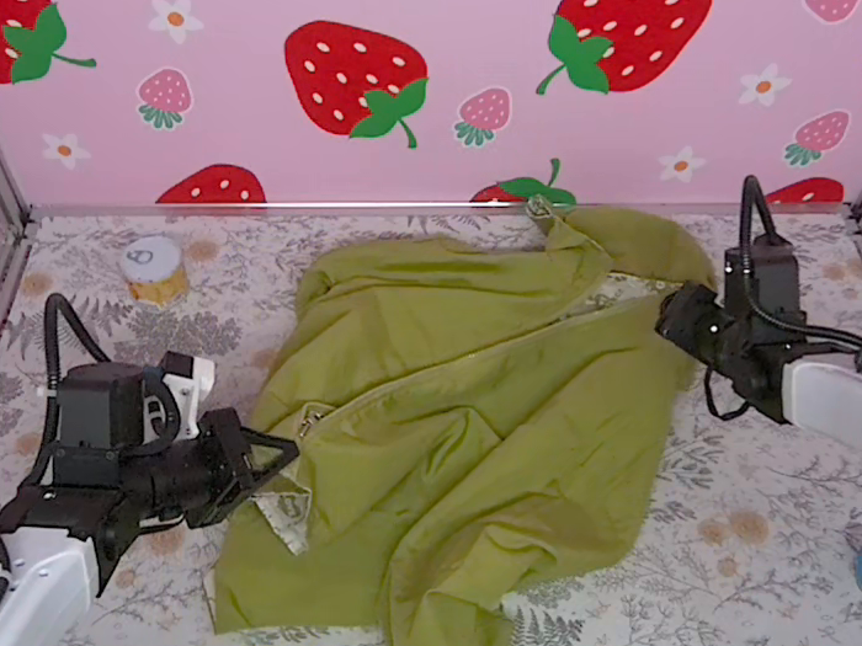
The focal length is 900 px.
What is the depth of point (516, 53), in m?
1.094
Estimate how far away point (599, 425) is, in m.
0.987
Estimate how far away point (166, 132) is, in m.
1.179
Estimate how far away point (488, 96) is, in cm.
114.6
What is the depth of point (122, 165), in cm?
122.2
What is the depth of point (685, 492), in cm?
97.1
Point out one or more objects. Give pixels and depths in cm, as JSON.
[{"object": "small white yellow cup", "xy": [153, 271], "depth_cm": 110.8}]
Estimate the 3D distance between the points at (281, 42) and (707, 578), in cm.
76.9
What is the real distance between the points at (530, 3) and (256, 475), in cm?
63.0
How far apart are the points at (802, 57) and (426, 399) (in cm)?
62.4
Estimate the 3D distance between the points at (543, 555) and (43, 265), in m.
0.751
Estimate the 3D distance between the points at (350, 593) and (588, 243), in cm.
50.9
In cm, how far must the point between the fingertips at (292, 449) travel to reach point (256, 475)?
6.5
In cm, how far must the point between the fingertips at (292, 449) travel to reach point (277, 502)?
11.5
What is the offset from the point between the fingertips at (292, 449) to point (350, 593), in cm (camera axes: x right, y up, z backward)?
5.1, -15.0, -5.2
